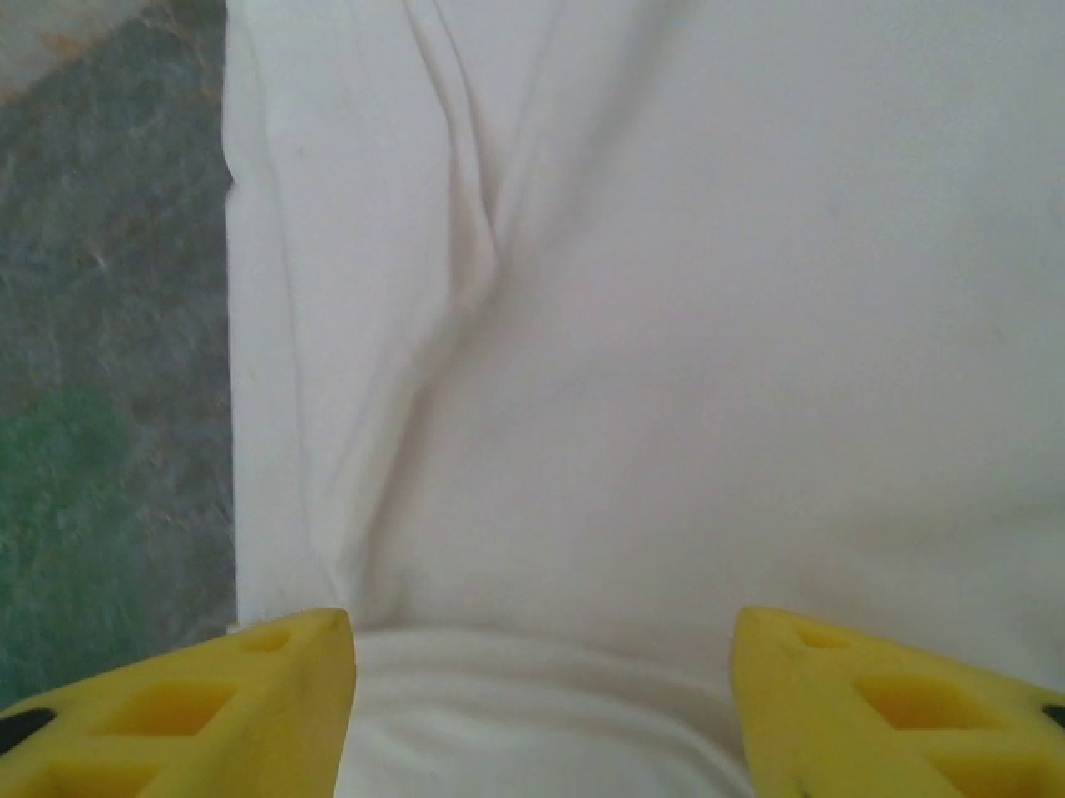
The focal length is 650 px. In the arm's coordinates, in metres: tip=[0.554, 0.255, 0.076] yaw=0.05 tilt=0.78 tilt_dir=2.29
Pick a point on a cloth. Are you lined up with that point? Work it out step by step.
Cloth: at (649, 320)
Spot straight below the gripper: (667, 588)
Offset right in the image ≈ -0.001 m
Offset up in the image ≈ 0.057 m
Image right, in the arm's axes = (cos(yaw), sin(yaw)) = (cos(0.05), sin(0.05)) = (0.999, 0.050)
Image up, in the arm's axes = (-sin(yaw), cos(yaw)) = (-0.050, 0.999)
Move = offset right × image right + offset up × image up = -0.001 × (0.999, 0.050) + 0.057 × (-0.050, 0.999) = (-0.004, 0.057) m
New position = tip + move = (0.554, 0.255) + (-0.004, 0.057) = (0.550, 0.312) m
Length of the move = √((-0.004)² + 0.057²) = 0.057 m
Lined up (within 0.02 m)? 0.057 ≥ 0.02, so no
